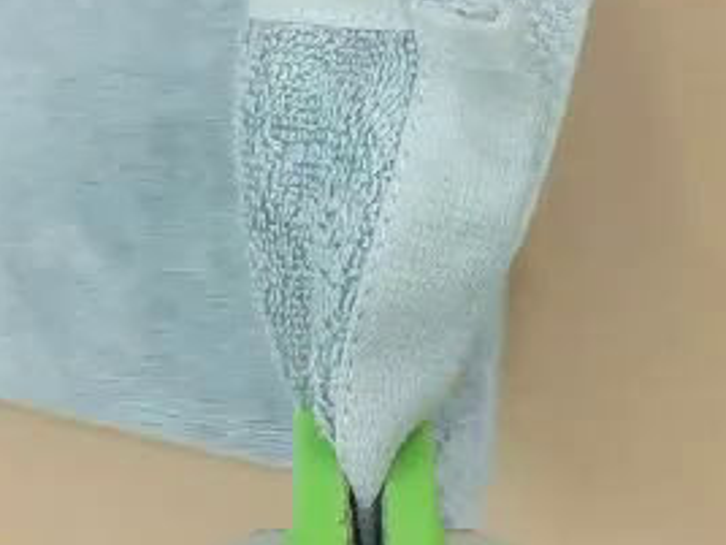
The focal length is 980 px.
point x=637, y=334 z distance from camera	0.273 metres
distance camera to point x=52, y=502	0.295 metres
range point x=14, y=120 to the grey-blue towel at x=52, y=169	0.018 metres
